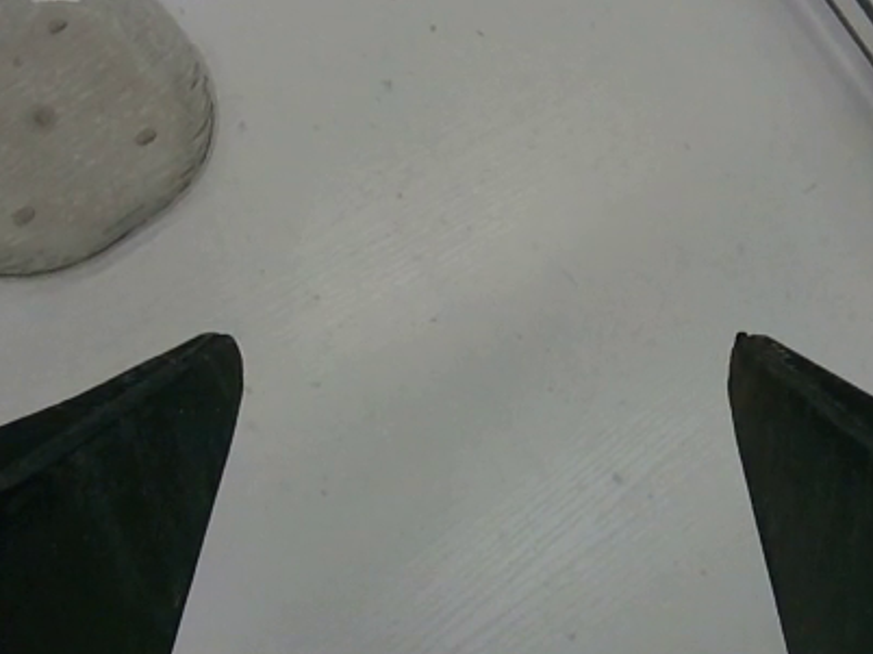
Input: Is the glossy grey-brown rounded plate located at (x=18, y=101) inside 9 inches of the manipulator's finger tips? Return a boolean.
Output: False
